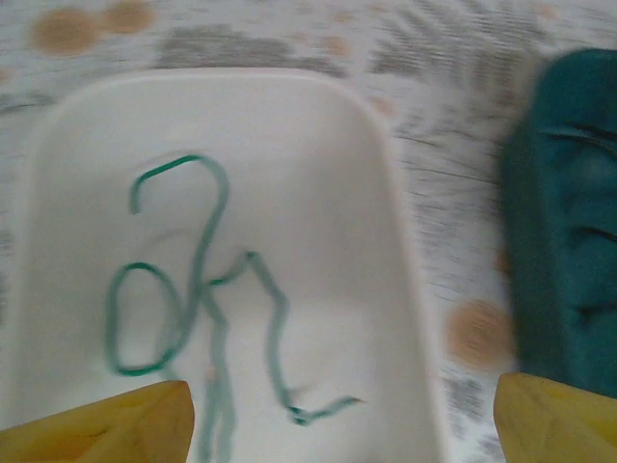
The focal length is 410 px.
<question>Toward which side of the frame must the white tray at (x=301, y=147) be moved to get to the teal tray at (x=587, y=295)? Say left or right.</question>
<answer>right</answer>
<question>To bring the teal tray at (x=587, y=295) over to the white tray at (x=301, y=147), does the robot need to move it down or up in the image?</question>
<answer>up</answer>
<question>Would the fingertips move past the white tray at (x=301, y=147) with the gripper advancing 290 millimetres? (yes/no)</question>
<answer>yes</answer>
<question>Would moving the gripper ahead by 80 millimetres leave its fingertips short of the teal tray at (x=587, y=295)? (yes/no)</question>
<answer>yes</answer>
